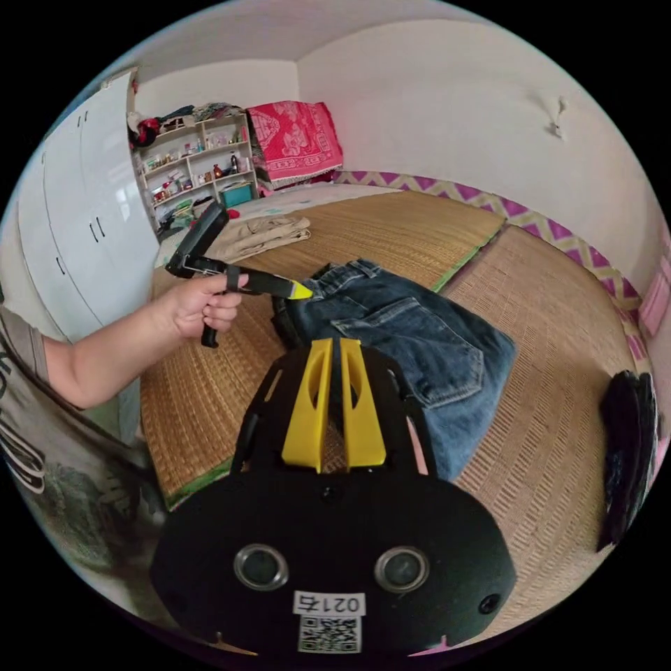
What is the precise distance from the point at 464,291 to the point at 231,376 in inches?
23.10

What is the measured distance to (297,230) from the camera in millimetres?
719

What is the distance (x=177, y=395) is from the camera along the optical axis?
30.4 cm

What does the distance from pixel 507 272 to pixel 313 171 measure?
2561 mm

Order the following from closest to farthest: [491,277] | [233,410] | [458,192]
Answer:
[233,410] < [491,277] < [458,192]

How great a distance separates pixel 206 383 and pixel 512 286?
2.888 feet

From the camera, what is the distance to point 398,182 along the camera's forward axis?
67.72 inches

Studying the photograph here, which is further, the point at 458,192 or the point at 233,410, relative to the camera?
the point at 458,192

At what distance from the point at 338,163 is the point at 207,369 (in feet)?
9.729

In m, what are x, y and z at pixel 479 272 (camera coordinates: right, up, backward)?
(0.464, 0.232, -0.537)

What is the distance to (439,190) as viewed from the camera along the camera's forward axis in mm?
1469

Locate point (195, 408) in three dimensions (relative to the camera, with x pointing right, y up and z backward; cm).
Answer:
(-25.1, -11.4, -28.8)

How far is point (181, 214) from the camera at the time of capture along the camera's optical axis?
64.48 inches

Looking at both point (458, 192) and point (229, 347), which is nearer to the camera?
point (229, 347)

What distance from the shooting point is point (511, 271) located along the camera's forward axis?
1.846 ft

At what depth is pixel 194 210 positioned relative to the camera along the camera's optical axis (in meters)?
1.755

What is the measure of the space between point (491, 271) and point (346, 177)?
2.559 metres

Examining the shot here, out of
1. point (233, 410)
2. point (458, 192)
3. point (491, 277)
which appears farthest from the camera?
point (458, 192)

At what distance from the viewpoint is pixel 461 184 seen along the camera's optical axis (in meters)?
1.275

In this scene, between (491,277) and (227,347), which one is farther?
(491,277)

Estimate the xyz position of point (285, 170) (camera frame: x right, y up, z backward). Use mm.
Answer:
(-628, 2067, -1808)

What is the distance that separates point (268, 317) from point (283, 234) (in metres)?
0.464

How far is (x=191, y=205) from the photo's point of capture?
1.738m
